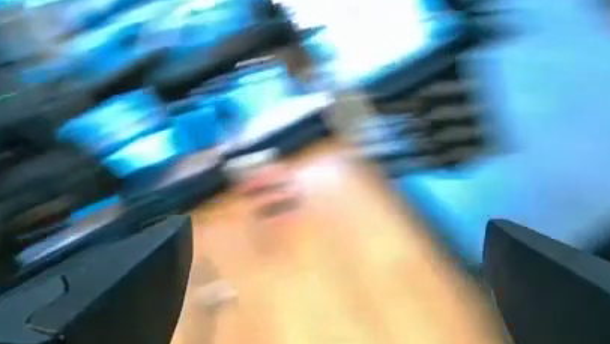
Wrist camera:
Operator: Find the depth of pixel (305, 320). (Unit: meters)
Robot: ~0.502 m.
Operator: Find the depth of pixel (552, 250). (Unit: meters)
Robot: ~0.089 m.
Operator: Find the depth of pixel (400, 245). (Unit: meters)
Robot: ~0.528 m.
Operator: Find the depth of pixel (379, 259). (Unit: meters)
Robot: ~0.525 m.
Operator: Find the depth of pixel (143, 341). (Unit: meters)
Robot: ~0.082 m.
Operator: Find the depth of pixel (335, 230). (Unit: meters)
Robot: ~0.588 m.
